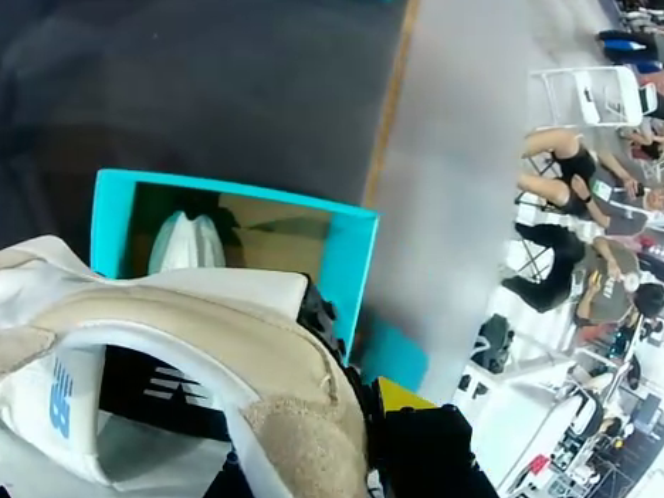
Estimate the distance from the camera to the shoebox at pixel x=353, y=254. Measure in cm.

around 36.4 cm

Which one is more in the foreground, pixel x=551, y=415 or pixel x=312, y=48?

pixel x=312, y=48

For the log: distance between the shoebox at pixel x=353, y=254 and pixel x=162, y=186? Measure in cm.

around 27.3 cm

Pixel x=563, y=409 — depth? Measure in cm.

around 67.1 cm

